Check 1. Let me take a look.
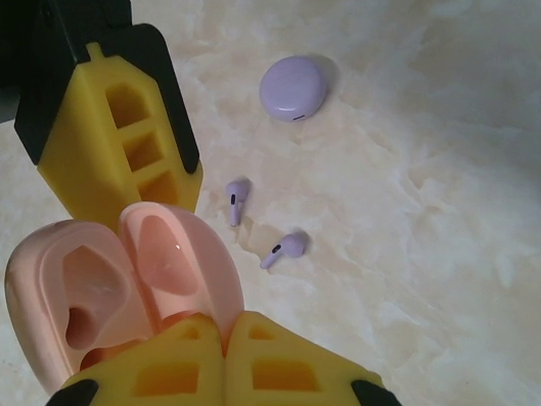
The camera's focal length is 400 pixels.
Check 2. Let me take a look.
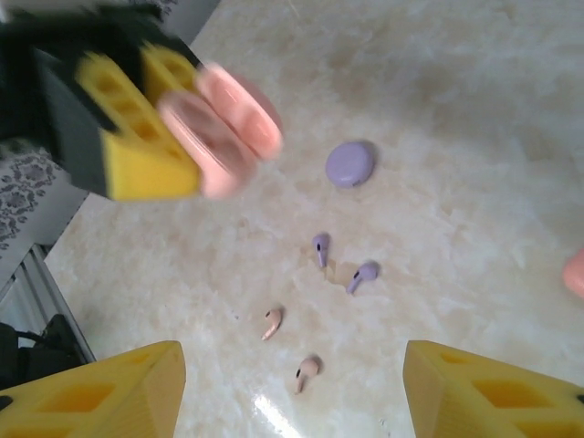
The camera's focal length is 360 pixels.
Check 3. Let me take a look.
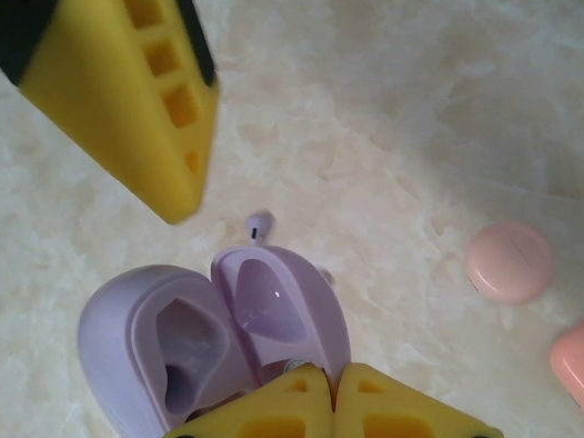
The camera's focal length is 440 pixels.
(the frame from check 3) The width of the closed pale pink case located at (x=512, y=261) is 4.8 cm.
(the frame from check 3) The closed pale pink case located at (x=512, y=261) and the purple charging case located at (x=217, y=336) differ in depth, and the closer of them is the purple charging case.
